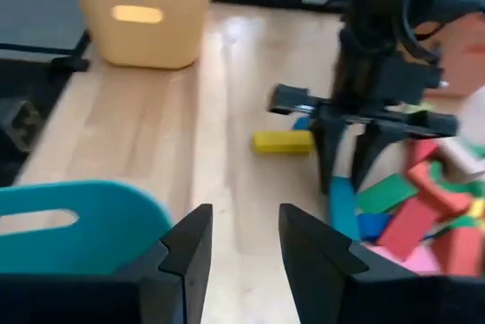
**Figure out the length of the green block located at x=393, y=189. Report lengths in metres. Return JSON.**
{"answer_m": 0.062}

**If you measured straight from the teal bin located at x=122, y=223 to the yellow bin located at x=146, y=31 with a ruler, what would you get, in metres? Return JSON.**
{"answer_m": 0.299}

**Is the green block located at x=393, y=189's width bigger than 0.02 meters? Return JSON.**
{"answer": true}

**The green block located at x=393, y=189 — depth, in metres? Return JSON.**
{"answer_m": 0.317}

